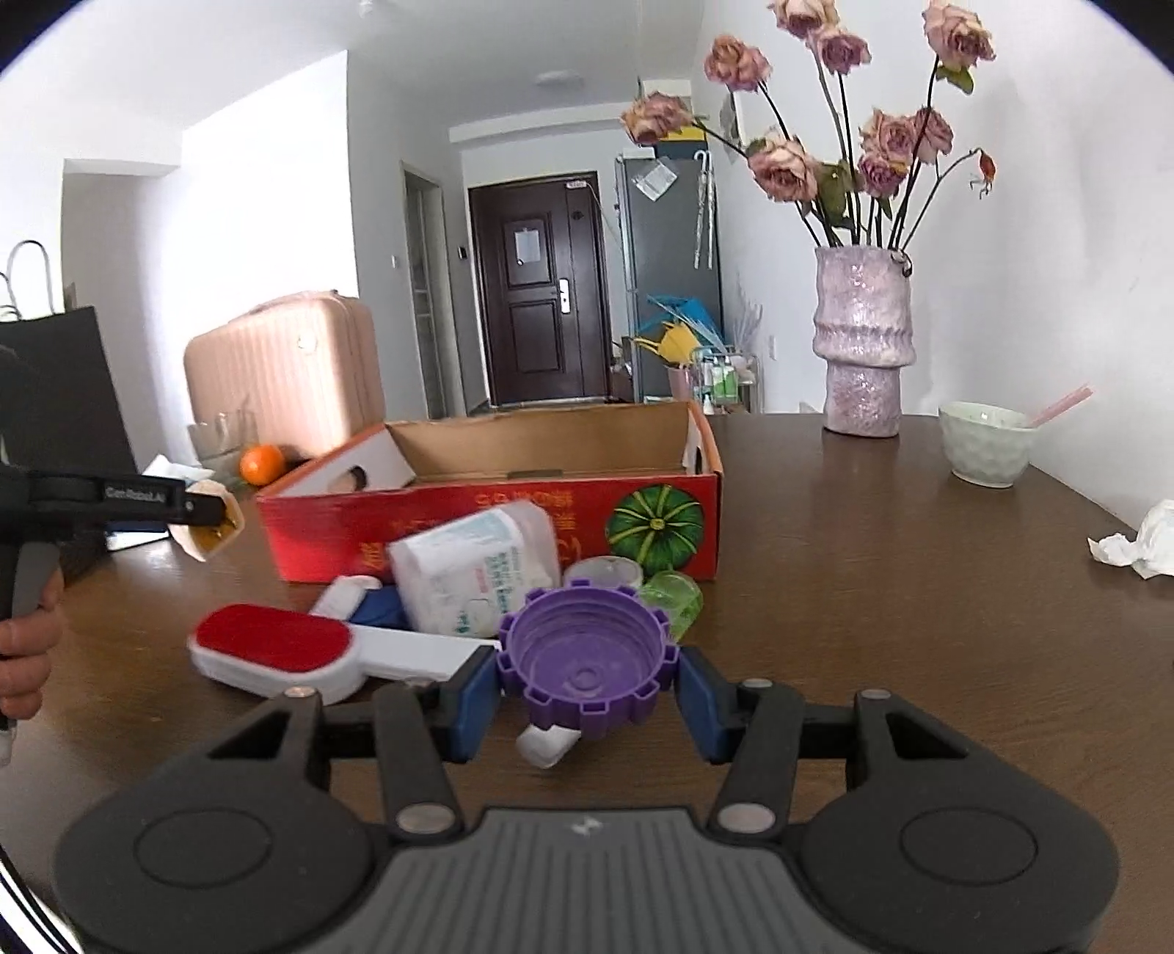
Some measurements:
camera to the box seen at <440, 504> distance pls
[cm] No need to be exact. 34 cm
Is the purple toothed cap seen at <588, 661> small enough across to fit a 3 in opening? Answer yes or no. yes
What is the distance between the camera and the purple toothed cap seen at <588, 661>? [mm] 137 mm
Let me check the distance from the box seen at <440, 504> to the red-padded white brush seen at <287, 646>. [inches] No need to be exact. 5 in
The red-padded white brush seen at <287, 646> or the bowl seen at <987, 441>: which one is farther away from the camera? the bowl
